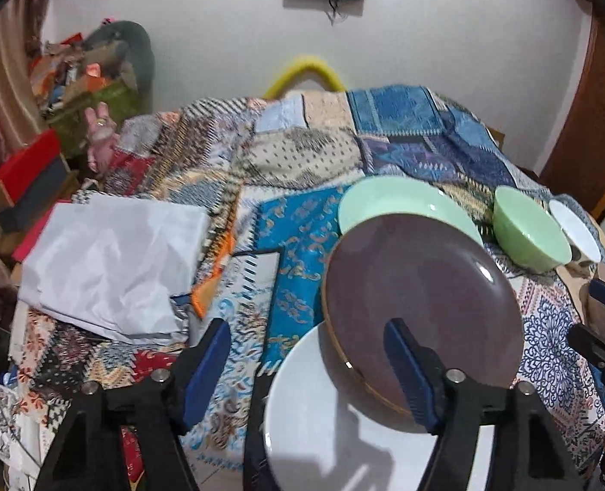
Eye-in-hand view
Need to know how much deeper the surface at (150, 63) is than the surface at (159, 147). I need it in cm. Approximately 30.9 centimeters.
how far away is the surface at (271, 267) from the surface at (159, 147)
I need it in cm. Straight line: 65.6 centimeters.
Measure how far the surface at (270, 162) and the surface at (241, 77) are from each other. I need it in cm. Somewhere around 112.7 centimeters.
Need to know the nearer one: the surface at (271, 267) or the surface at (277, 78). Looks like the surface at (271, 267).
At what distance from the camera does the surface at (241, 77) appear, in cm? The depth is 123.3 centimeters.
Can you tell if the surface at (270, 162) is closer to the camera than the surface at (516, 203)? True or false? false
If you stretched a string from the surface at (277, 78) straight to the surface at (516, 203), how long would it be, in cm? About 137.8 centimeters.
